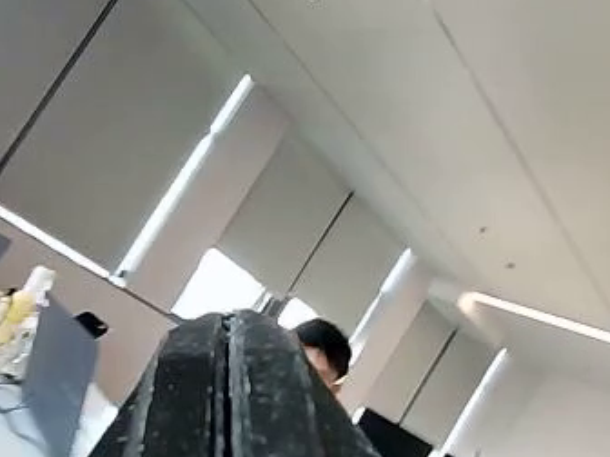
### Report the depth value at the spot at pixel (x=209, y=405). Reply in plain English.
Looks like 2.6 inches.

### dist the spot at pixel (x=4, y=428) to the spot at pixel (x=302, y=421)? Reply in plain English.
Around 39.2 inches, point to point.

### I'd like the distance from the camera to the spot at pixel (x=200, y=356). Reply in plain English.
About 2.9 inches.

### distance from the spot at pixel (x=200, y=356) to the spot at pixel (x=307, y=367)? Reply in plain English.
About 0.6 inches.

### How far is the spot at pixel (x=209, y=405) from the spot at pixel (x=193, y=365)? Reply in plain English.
It's about 0.3 inches.

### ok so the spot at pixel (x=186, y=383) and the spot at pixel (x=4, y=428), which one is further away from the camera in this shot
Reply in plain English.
The spot at pixel (x=4, y=428), by depth.

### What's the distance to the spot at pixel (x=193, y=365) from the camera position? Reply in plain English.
The spot at pixel (x=193, y=365) sits about 2.8 inches away.

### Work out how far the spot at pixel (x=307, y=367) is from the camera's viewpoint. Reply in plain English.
The spot at pixel (x=307, y=367) sits about 2.9 inches away.

